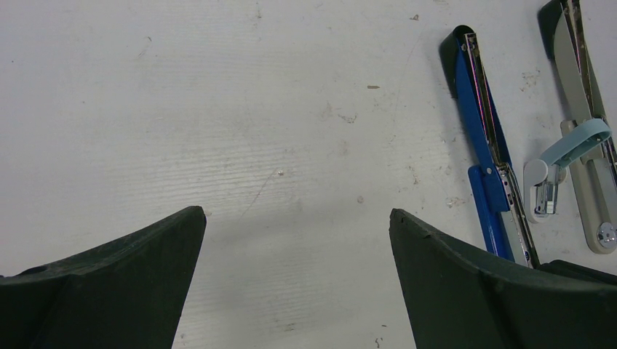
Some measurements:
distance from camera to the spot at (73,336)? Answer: 0.068 meters
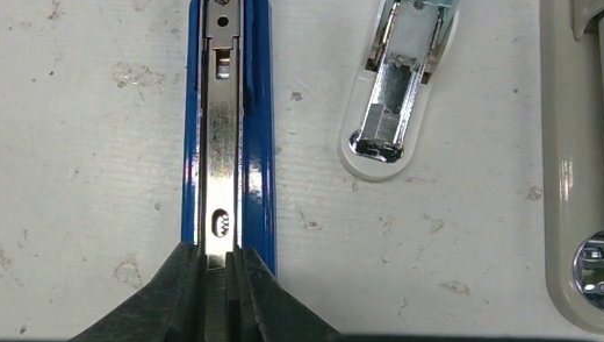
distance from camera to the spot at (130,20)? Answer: 0.205 meters
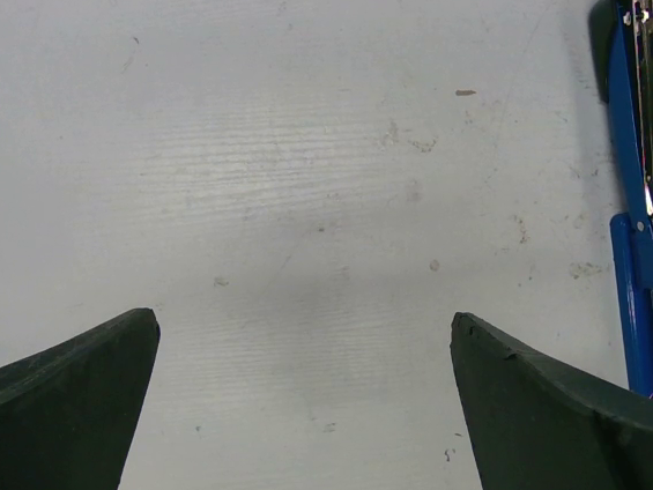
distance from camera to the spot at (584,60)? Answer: 0.321 meters
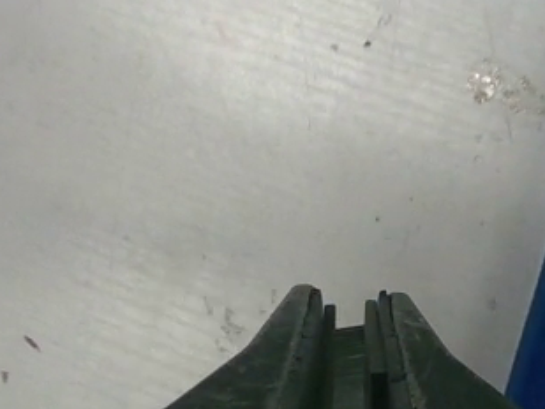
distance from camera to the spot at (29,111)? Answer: 0.202 meters
